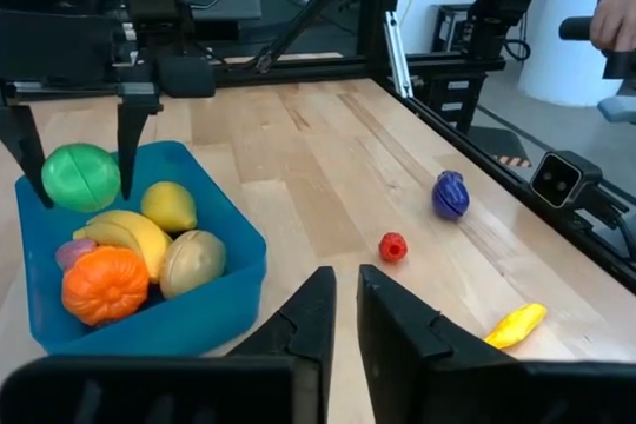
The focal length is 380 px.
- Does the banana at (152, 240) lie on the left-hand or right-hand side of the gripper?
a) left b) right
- a) left
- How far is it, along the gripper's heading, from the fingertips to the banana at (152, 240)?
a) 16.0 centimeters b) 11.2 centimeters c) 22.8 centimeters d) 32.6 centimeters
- a) 16.0 centimeters
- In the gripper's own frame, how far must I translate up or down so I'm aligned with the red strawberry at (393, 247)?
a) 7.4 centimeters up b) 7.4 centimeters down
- b) 7.4 centimeters down
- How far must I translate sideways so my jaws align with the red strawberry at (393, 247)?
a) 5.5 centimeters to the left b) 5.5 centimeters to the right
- b) 5.5 centimeters to the right
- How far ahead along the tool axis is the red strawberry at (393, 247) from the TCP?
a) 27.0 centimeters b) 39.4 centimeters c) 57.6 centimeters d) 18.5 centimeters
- d) 18.5 centimeters
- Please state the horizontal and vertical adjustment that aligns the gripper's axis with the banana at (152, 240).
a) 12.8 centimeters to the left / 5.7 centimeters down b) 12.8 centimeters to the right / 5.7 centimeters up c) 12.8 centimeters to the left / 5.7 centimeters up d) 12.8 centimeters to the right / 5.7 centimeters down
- a) 12.8 centimeters to the left / 5.7 centimeters down
